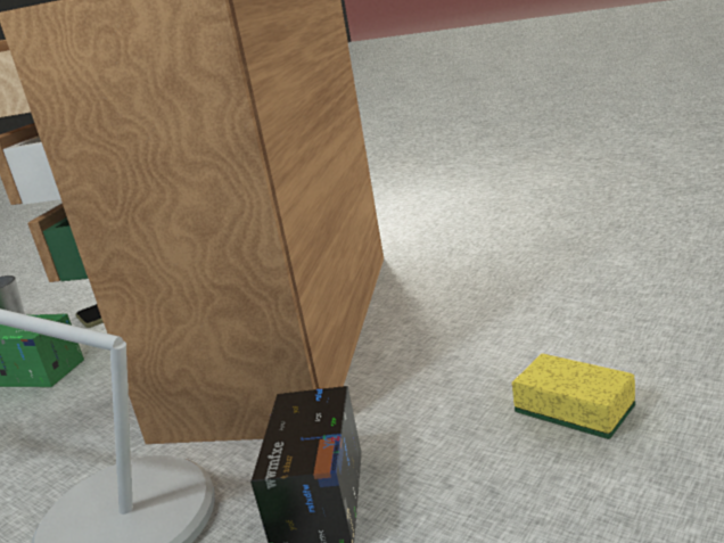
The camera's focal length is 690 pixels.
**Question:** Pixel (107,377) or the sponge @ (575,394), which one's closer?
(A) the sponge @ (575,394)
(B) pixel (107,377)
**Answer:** (A)

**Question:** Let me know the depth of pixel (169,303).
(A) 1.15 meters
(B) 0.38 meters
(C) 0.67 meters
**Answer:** (C)

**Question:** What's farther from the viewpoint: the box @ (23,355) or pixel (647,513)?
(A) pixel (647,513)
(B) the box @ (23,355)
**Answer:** (B)

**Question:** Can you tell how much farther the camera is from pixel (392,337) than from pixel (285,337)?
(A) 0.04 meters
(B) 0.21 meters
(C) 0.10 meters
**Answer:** (B)

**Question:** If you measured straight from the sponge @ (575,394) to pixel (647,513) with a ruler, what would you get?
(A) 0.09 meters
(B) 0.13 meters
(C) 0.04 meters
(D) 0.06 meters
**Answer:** (B)

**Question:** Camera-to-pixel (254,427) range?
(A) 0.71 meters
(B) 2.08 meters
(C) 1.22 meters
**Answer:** (A)

